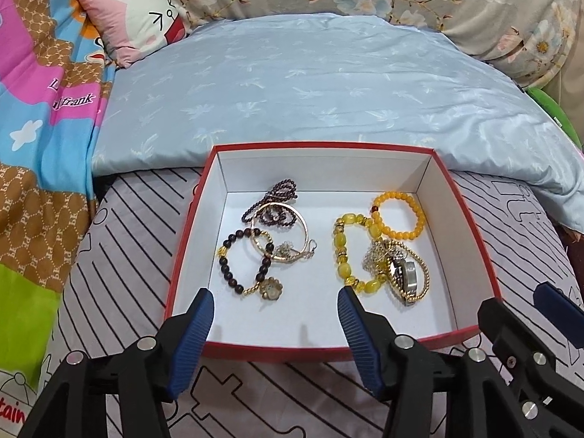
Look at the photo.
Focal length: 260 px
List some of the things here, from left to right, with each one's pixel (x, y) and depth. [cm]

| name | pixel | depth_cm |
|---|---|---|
| black bead bracelet | [239, 289] | 21.2 |
| gold bangle | [285, 252] | 23.2 |
| white box | [333, 180] | 27.1 |
| yellow bead bracelet | [344, 269] | 21.8 |
| orange bead bracelet | [378, 228] | 24.2 |

